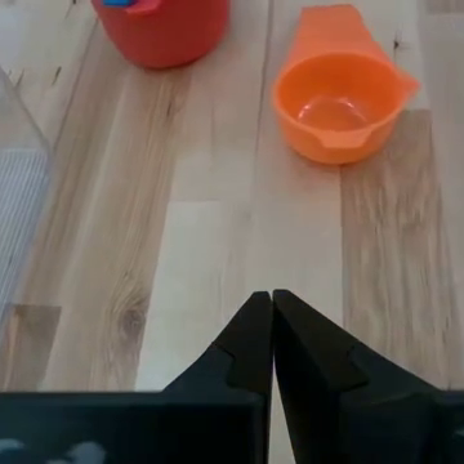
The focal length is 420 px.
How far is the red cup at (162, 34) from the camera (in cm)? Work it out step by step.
True span ≈ 6.7 cm
Edge pixels: (107, 34), (223, 34)
Span in pixels = 223 − 107 = 116 px
Depth = focal length × true span / span in pixels = 420 × 6.7 / 116 = 24.3 cm
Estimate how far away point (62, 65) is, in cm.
27.5
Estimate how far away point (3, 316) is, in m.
0.200
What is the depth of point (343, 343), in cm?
7.4
